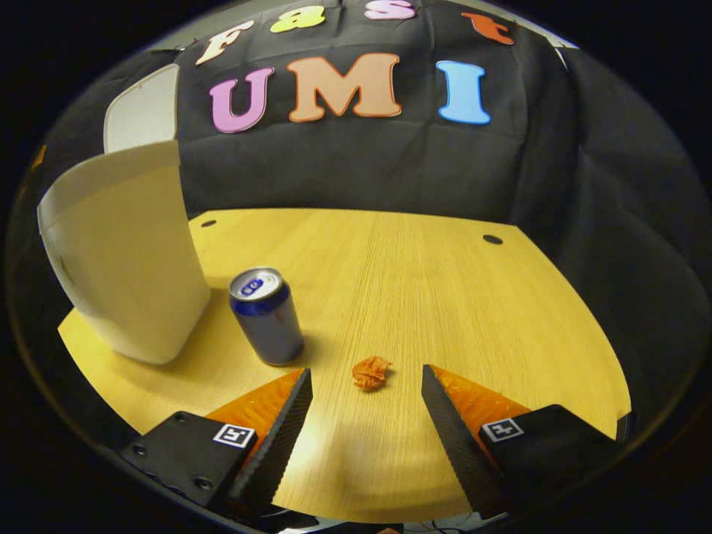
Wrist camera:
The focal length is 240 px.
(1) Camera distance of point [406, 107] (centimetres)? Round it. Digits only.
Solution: 69
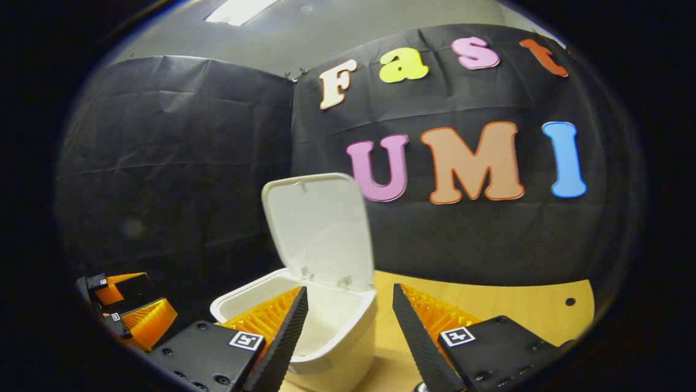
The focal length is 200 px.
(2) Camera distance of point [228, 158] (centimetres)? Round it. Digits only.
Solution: 121
